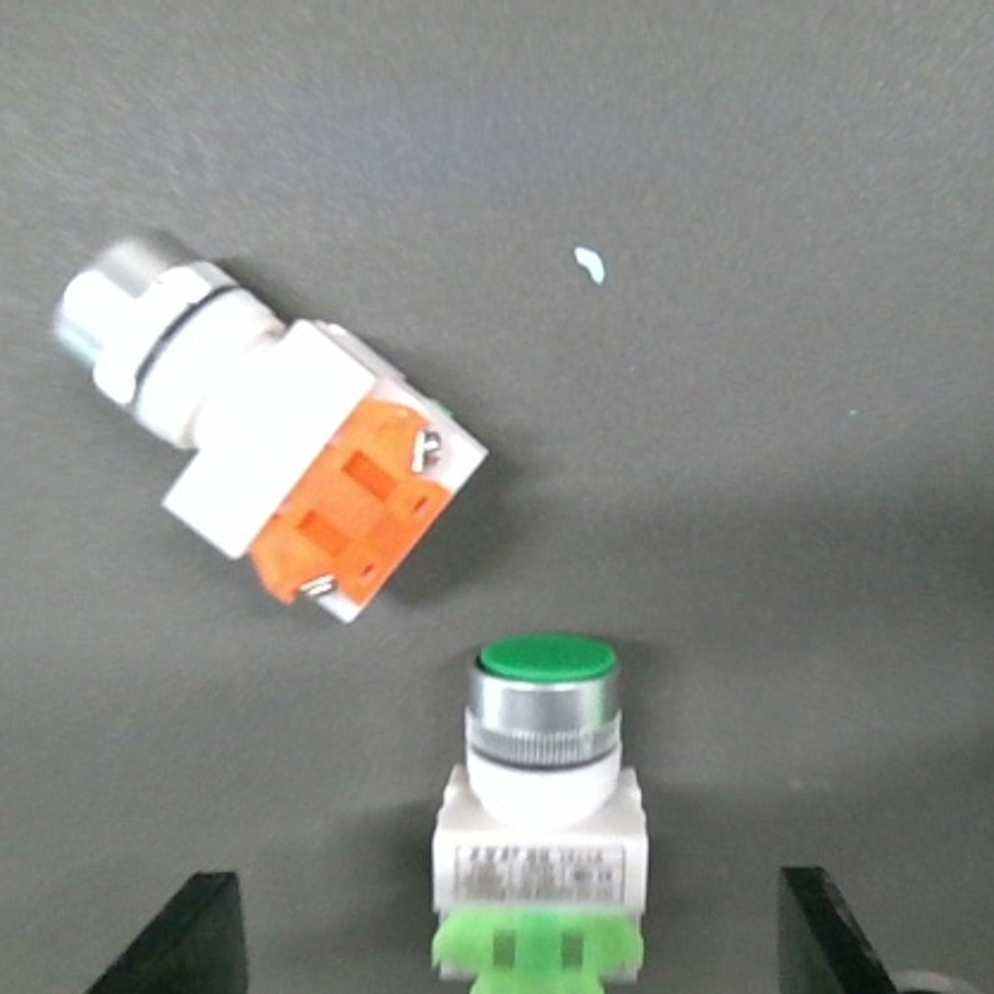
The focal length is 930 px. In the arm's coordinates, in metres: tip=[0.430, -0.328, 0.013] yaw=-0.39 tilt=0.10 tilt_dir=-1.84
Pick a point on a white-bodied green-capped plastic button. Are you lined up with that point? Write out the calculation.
White-bodied green-capped plastic button: pixel (537, 823)
Going straight down, the gripper lands at: (514, 931)
Offset right in the picture ≈ 0.005 m
Offset up in the picture ≈ 0.022 m
Picture right, in the arm's axes = (cos(yaw), sin(yaw)) = (cos(-0.39), sin(-0.39)) = (0.925, -0.380)
Picture up, in the arm's axes = (-sin(yaw), cos(yaw)) = (0.380, 0.925)
Move = offset right × picture right + offset up × picture up = 0.005 × (0.925, -0.380) + 0.022 × (0.380, 0.925) = (0.013, 0.018) m
Target = tip + move = (0.430, -0.328) + (0.013, 0.018) = (0.443, -0.310) m
Length of the move = √(0.013² + 0.018²) = 0.022 m
Lined up (within 0.02 m)? 0.022 ≥ 0.02, so no
